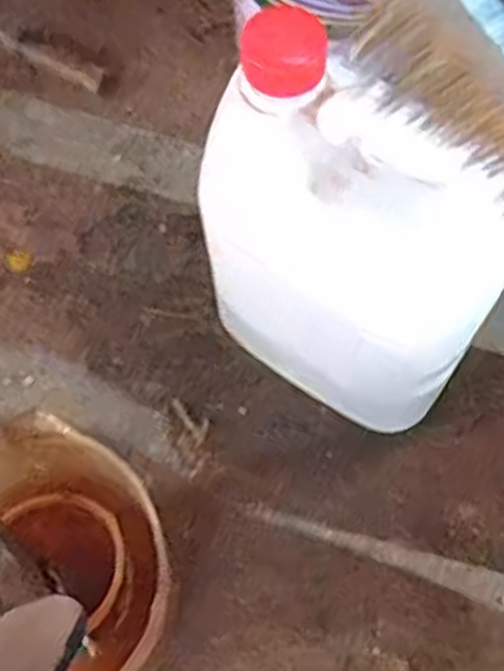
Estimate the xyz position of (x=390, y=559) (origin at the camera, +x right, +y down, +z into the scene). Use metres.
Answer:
(0.100, 0.162, 0.595)

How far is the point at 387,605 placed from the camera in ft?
1.913

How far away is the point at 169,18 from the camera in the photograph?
777 millimetres

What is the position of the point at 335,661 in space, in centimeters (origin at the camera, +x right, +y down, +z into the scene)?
(5.8, 22.3, 56.9)

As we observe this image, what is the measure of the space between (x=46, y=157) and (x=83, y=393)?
0.226 m

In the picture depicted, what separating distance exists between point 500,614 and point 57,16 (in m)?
0.634

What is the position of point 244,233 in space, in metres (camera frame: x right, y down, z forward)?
(-0.004, -0.057, 0.455)

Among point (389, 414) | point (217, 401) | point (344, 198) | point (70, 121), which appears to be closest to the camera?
point (344, 198)

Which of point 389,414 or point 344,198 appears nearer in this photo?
point 344,198

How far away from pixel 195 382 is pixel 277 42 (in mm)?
316

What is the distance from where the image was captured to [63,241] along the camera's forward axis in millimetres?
688

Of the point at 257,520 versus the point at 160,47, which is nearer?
the point at 257,520

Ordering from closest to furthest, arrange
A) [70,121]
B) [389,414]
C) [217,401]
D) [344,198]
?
[344,198] < [389,414] < [217,401] < [70,121]

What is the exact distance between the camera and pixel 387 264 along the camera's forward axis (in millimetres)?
429

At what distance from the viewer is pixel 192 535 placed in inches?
23.47

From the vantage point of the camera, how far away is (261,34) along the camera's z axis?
39.2 centimetres

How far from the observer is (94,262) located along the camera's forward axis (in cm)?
68.5

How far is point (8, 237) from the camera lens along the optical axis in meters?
0.694

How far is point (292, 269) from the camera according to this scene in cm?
44.9

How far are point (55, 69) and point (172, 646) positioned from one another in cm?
50.2

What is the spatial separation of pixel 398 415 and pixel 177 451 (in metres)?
0.175

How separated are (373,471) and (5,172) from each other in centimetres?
40.5
